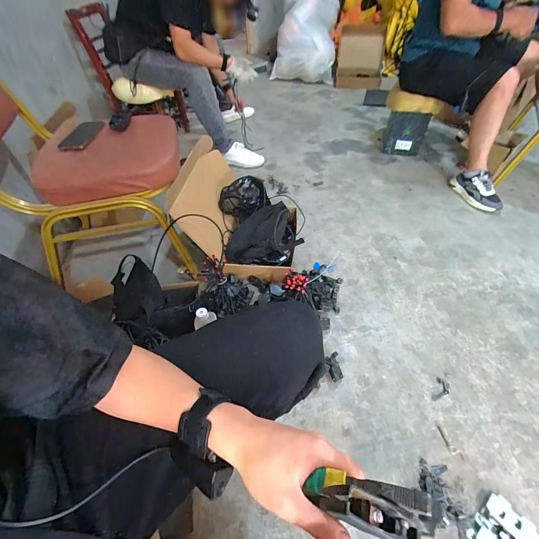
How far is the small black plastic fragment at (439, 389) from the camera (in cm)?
79.4
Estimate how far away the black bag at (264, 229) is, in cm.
110.0
